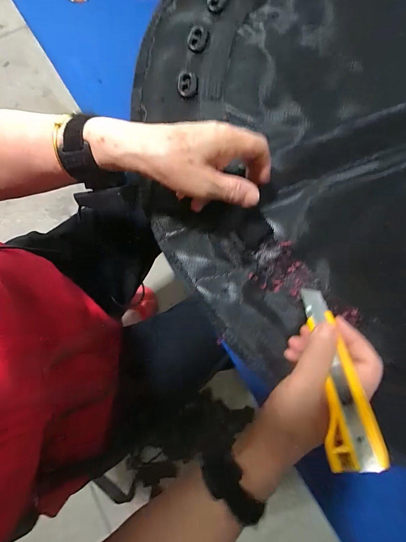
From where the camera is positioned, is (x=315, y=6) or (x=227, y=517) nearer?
(x=227, y=517)

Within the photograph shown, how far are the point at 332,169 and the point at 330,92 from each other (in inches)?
4.74

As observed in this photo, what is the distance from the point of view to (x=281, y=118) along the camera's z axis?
0.380m

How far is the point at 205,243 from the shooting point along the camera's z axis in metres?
0.346

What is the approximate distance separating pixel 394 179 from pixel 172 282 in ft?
2.797

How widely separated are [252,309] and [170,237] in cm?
13.3

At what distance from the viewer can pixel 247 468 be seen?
254mm

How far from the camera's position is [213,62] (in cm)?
40.6

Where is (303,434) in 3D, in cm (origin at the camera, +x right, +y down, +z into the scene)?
(8.4, 13.8, 23.7)

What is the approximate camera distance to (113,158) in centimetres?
25.5

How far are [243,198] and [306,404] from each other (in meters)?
0.199

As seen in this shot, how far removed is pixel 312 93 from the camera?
1.292 ft

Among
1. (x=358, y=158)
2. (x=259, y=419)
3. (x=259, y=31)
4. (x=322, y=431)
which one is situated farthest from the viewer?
(x=259, y=31)

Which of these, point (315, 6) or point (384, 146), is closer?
point (384, 146)

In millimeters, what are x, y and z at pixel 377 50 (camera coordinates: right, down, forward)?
(252, -318, 407)

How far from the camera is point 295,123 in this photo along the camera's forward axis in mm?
379

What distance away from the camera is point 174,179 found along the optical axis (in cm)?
25.7

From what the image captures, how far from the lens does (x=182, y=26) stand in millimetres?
417

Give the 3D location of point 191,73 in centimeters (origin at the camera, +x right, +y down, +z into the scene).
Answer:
(-1.6, -27.6, 39.4)

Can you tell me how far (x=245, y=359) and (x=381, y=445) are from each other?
145 mm

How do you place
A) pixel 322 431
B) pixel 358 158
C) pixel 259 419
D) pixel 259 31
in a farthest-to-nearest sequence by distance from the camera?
pixel 259 31 > pixel 358 158 > pixel 259 419 > pixel 322 431

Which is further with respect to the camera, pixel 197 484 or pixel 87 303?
pixel 87 303

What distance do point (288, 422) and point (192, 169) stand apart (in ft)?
0.778
